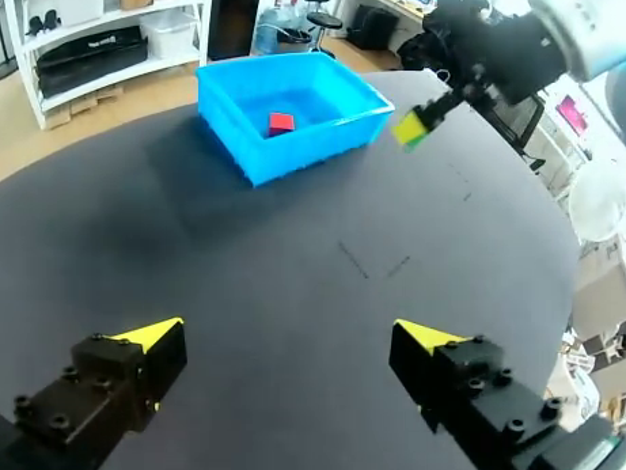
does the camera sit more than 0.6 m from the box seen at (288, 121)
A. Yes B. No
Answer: B.
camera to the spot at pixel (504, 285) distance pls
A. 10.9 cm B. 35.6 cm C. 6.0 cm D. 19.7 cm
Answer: B.
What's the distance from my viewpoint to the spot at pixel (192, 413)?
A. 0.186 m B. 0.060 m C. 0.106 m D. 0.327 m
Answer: A.
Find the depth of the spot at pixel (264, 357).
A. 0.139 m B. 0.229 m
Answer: B.
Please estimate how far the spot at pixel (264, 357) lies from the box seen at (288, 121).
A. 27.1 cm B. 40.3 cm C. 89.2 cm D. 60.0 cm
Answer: A.
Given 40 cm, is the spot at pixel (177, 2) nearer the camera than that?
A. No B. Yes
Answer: A.
